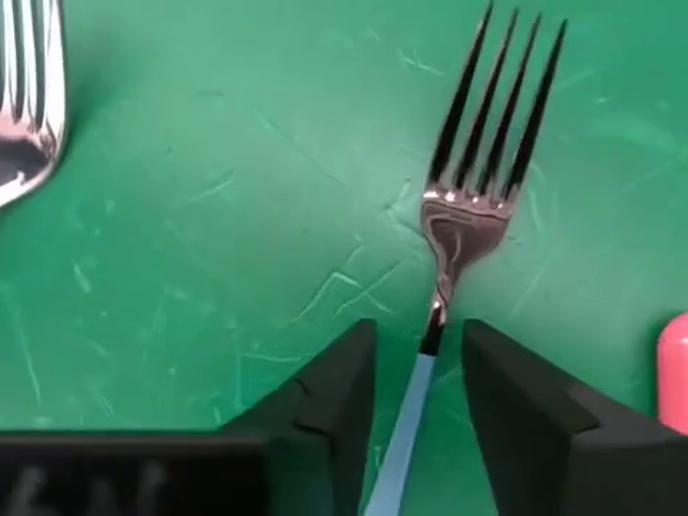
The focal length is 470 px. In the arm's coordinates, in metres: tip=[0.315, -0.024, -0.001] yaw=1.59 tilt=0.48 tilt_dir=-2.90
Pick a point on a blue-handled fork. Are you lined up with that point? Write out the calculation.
Blue-handled fork: pixel (463, 215)
Going straight down, the gripper lands at: (422, 337)
Error right in the image ≈ 0.010 m
Error up in the image ≈ 0.029 m
Image right, in the arm's axes = (cos(yaw), sin(yaw)) = (cos(1.59), sin(1.59)) = (-0.019, 1.000)
Image up, in the arm's axes = (-sin(yaw), cos(yaw)) = (-1.000, -0.019)
Move = error right · image right + error up · image up = 0.010 · (-0.019, 1.000) + 0.029 · (-1.000, -0.019) = (-0.029, 0.009) m
Target = tip + move = (0.315, -0.024) + (-0.029, 0.009) = (0.286, -0.015) m
Distance to move = √((-0.029)² + 0.009²) = 0.030 m
Lined up (within 0.02 m)? 0.030 ≥ 0.02, so no
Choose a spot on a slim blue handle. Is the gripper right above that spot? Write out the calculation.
Slim blue handle: pixel (406, 422)
Going straight down, the gripper lands at: (422, 337)
Error right in the image ≈ -0.004 m
Error up in the image ≈ -0.021 m
Image right, in the arm's axes = (cos(yaw), sin(yaw)) = (cos(1.59), sin(1.59)) = (-0.019, 1.000)
Image up, in the arm's axes = (-sin(yaw), cos(yaw)) = (-1.000, -0.019)
Move = error right · image right + error up · image up = -0.004 · (-0.019, 1.000) + (-0.021) · (-1.000, -0.019) = (0.021, -0.004) m
Target = tip + move = (0.315, -0.024) + (0.021, -0.004) = (0.336, -0.028) m
Distance to move = √(0.021² + (-0.004)²) = 0.021 m
Lined up (within 0.02 m)? 0.021 ≥ 0.02, so no
